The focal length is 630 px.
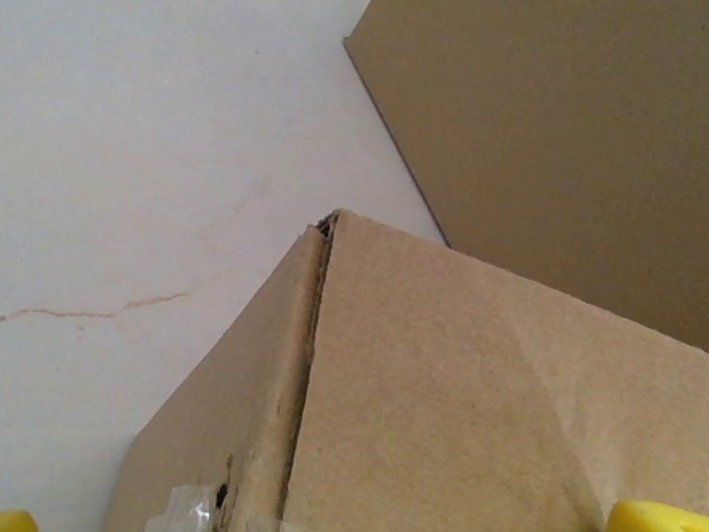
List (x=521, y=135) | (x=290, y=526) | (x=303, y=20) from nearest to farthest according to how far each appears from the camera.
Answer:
(x=290, y=526) → (x=521, y=135) → (x=303, y=20)

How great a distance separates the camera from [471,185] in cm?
31.2

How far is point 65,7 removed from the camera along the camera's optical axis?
25.4cm

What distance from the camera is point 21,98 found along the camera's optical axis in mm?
228

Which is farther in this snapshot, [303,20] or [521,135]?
[303,20]

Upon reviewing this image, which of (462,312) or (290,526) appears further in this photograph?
(462,312)

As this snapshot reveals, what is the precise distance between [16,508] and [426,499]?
144mm

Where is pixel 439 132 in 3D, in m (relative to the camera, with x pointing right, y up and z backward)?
(0.042, 0.066, -0.321)

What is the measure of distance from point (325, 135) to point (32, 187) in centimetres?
12.7

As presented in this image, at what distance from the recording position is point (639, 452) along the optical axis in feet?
0.349

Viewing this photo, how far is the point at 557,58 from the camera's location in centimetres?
26.2

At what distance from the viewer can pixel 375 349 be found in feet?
0.299

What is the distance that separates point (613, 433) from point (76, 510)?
153 mm

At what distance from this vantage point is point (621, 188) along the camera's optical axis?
0.253 metres

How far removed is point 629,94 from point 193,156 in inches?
6.52

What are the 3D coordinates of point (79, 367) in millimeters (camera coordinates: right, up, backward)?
(-89, -33, -198)

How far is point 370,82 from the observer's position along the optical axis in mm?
351

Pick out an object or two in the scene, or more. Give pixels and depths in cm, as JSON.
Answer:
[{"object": "box", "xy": [613, 98], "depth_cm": 24.7}]
